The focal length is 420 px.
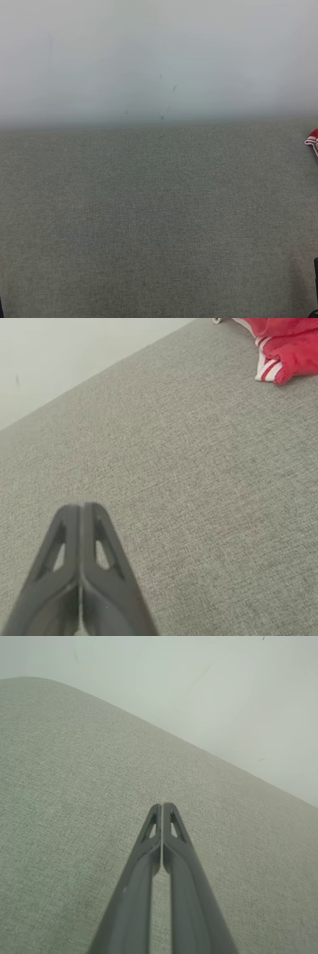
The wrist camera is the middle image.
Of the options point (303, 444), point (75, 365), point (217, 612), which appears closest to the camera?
point (217, 612)

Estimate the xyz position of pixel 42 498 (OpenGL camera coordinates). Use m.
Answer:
(-0.081, -0.015, -0.285)

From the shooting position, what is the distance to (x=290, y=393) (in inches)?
10.56

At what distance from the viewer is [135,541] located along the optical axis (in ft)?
0.741

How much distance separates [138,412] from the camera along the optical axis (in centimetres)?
32.9

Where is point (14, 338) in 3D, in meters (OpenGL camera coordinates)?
(-0.203, 0.196, -0.580)

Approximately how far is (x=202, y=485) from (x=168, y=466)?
0.105ft

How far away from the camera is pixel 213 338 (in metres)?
0.380

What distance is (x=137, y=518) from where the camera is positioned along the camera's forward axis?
0.238 m

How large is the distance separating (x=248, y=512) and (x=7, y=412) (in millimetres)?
514

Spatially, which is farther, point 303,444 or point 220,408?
point 220,408

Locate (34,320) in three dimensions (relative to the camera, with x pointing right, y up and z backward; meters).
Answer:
(-0.172, 0.216, -0.576)

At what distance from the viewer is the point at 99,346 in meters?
0.611

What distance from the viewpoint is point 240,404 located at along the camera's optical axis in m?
0.279

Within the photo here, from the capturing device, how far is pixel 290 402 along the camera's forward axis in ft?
0.855

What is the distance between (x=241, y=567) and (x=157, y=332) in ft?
1.619

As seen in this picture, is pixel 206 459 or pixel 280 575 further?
pixel 206 459

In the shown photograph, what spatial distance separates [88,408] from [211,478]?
18.2cm

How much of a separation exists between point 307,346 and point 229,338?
0.101 meters

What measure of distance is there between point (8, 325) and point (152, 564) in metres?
0.486

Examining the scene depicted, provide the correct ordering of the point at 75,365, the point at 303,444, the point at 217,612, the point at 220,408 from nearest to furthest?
the point at 217,612
the point at 303,444
the point at 220,408
the point at 75,365

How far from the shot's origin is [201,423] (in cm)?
28.0

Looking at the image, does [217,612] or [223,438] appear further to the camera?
[223,438]
